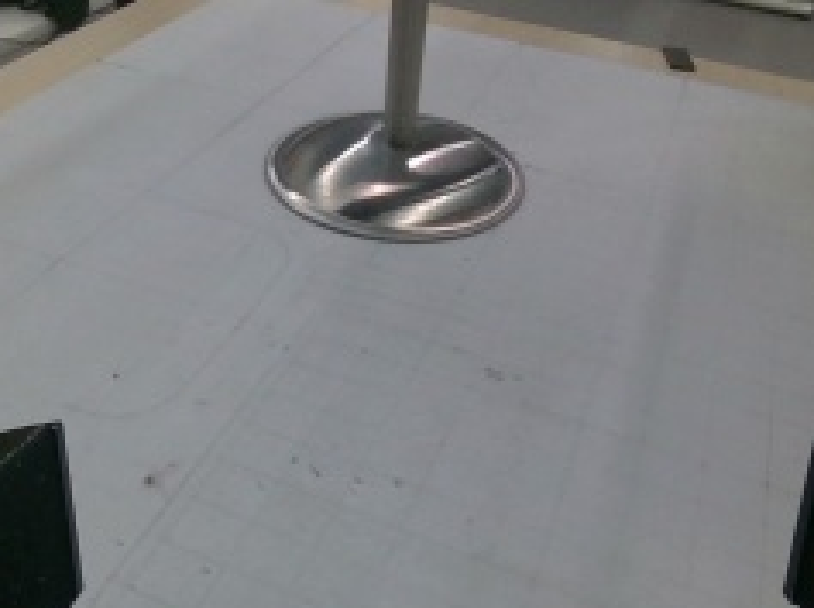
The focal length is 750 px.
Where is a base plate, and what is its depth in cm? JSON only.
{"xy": [431, 190], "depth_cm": 40.8}
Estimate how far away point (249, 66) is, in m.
0.52
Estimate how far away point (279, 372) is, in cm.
31.0
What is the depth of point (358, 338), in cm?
32.7
